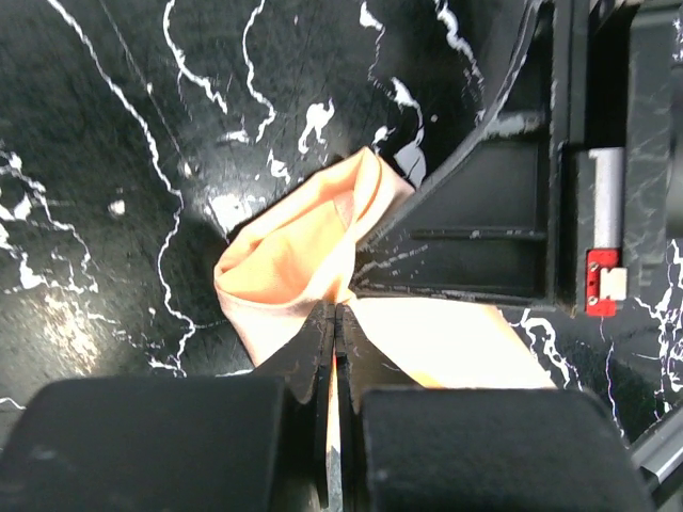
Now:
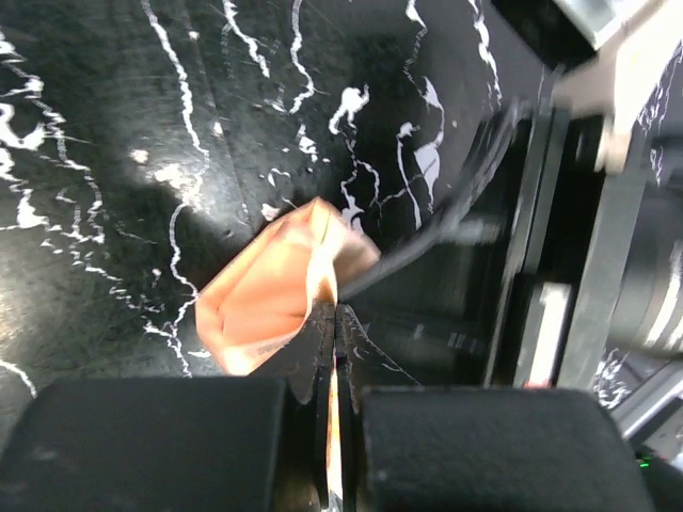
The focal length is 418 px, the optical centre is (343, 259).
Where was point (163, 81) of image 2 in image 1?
[128, 136]
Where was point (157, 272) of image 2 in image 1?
[152, 311]
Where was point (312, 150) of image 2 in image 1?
[284, 173]
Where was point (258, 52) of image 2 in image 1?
[214, 91]
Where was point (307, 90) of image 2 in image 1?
[269, 116]
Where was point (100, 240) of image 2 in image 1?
[95, 289]
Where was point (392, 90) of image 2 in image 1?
[357, 98]
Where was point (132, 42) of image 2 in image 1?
[94, 107]
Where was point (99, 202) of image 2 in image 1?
[89, 255]
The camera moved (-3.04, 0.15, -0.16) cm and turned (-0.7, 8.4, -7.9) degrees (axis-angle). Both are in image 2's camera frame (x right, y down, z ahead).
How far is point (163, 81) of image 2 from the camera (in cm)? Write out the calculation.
In image 1: (128, 136)
Lens distortion: small
Corrected for the turn = (128, 136) rotated by (0.7, -8.4, 7.9) degrees = (65, 83)
Parallax in x = 65 - 163 = -98 px
Pixels from centre = 65 - 343 = -278 px
Depth = (focal length · move right - pixels from centre · move ahead) / parallax = (418 · (-3.04) - (-278) · (-0.16)) / (-98) = (-1270.72 - 44.48) / (-98) = -1315.2 / (-98) = 13.4 cm
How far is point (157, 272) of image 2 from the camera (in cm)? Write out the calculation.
In image 1: (152, 311)
Lens distortion: small
Corrected for the turn = (152, 311) rotated by (0.7, -8.4, 7.9) degrees = (67, 277)
Parallax in x = 67 - 157 = -90 px
Pixels from centre = 67 - 343 = -276 px
Depth = (focal length · move right - pixels from centre · move ahead) / parallax = (418 · (-3.04) - (-276) · (-0.16)) / (-90) = (-1270.72 - 44.16) / (-90) = -1314.88 / (-90) = 14.6 cm
